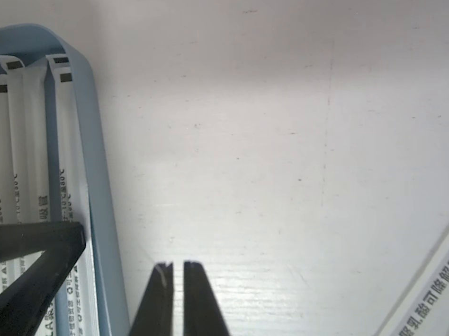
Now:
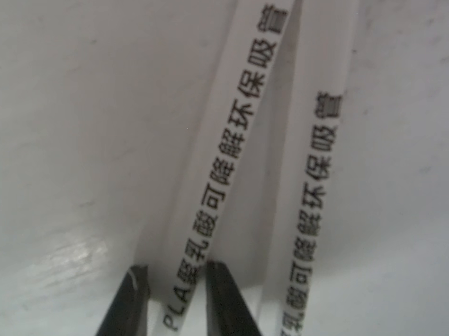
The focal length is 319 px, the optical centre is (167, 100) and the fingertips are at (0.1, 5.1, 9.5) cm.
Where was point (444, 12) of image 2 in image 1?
out of view
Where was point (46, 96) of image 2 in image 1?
[355, 214]
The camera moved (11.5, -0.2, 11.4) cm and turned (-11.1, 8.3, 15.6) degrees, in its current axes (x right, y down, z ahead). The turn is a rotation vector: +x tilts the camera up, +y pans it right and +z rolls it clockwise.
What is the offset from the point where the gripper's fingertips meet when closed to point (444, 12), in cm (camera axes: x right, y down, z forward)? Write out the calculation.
Same point in image 1: out of view, so can't triangulate
Depth by eye ≈ 7.8 cm
Right of the camera = (x − centre x) × depth / focal length = (444 − 167) × 7.8 / 319 = 6.8 cm
Down from the camera = (y − centre y) × depth / focal length = (12 − 100) × 7.8 / 319 = -2.2 cm
Offset = (right, down, depth) − fingertips = (6.8, -2.2, 7.8) − (0.1, 5.1, 9.5) = (6.7, -7.3, -1.7) cm
If I closed now, would that point be between the fingertips? no
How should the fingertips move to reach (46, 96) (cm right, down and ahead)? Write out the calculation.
Same point in image 1: (355, 214)
Lens distortion: small
With the camera's turn undone = (355, 214) rotated by (11.1, -8.3, -15.6) degrees = (306, 101)
Disparity in x = 306 − 46 = 260 px
Pixels from centre = 306 − 167 = 139 px
Depth = (focal length × move right − pixels from centre × move ahead) / disparity = (319 × 11.5 − 139 × 11.4) / 260 = (3668.5 − 1584.6) / 260 = 2083.9 / 260 = 8.0 cm
Right of the camera = (x − centre x) × depth / focal length = (46 − 167) × 8.0 / 319 = -3.0 cm
Down from the camera = (y − centre y) × depth / focal length = (96 − 100) × 8.0 / 319 = -0.1 cm
Offset = (right, down, depth) − fingertips = (-3.0, -0.1, 8.0) − (0.1, 5.1, 9.5) = (-3.1, -5.2, -1.5) cm
If I closed now, would that point be between the fingertips? no
